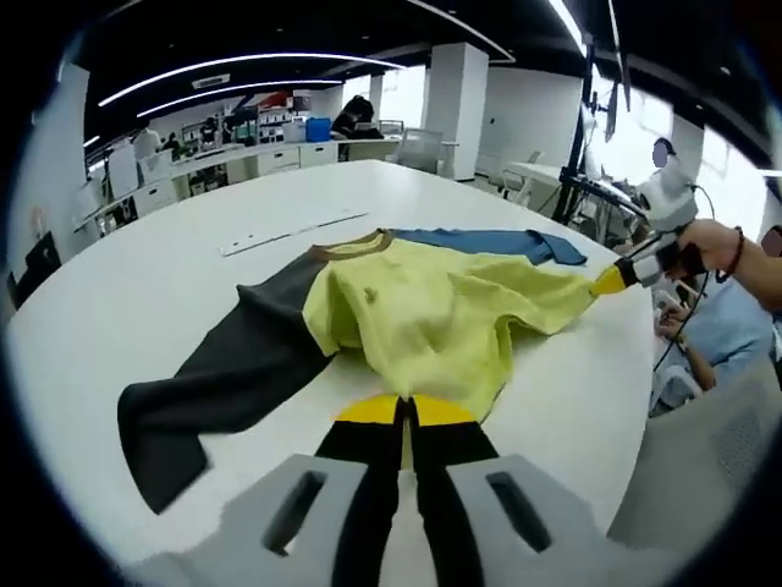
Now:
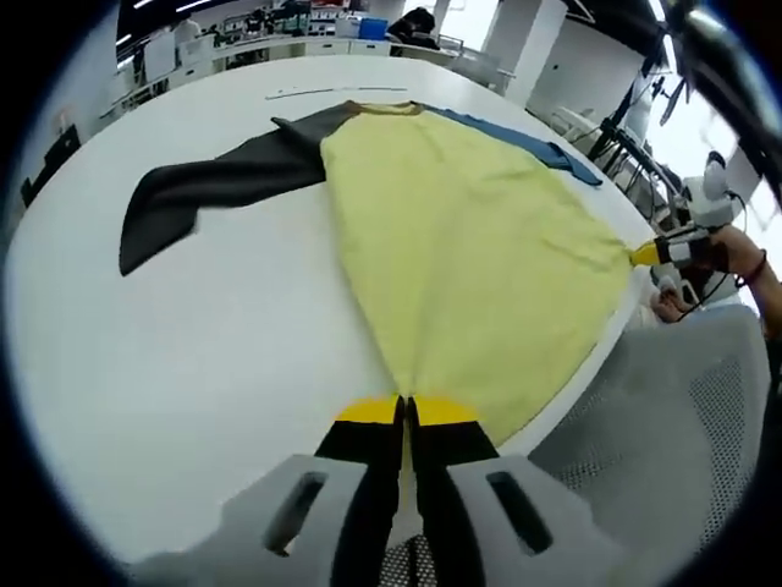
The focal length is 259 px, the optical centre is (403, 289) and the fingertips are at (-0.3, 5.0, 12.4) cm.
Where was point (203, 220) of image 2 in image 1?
[211, 454]
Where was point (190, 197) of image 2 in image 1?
[181, 424]
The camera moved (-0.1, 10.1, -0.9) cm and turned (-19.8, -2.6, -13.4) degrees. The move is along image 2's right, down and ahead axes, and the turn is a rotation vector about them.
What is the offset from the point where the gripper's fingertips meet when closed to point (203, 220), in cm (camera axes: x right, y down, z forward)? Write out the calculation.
In image 1: (211, 454)
Lens distortion: too large to triangulate
Depth by eye ≈ 15.6 cm
Right of the camera ≈ -16.0 cm
Down from the camera ≈ -5.5 cm
Offset = (right, down, depth) − fingertips = (-16.0, -5.5, 15.6) − (-0.3, 5.0, 12.4) = (-15.7, -10.5, 3.2) cm
Between the fingers? no
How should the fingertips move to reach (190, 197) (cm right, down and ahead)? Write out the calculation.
In image 1: (181, 424)
Lens distortion: too large to triangulate
Depth by eye ≈ 15.8 cm
Right of the camera ≈ -18.7 cm
Down from the camera ≈ -8.0 cm
Offset = (right, down, depth) − fingertips = (-18.7, -8.0, 15.8) − (-0.3, 5.0, 12.4) = (-18.4, -13.0, 3.4) cm
Between the fingers? no
